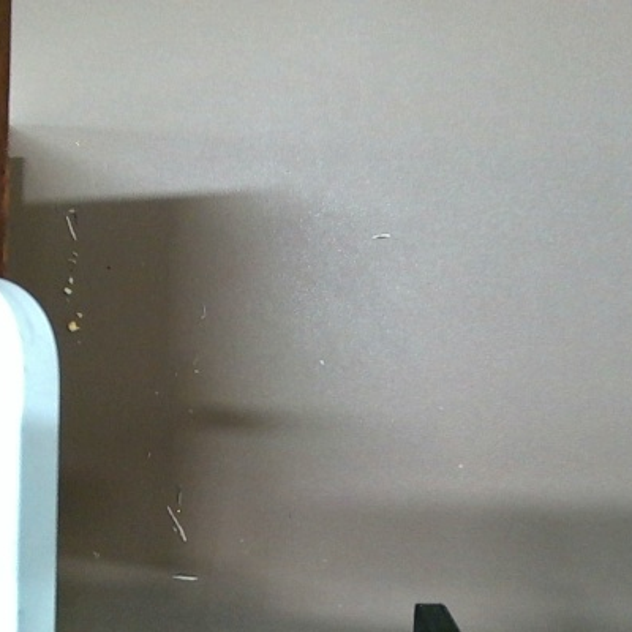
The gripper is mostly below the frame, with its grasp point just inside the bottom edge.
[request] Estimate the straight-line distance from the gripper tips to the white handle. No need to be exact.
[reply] approximately 100 mm
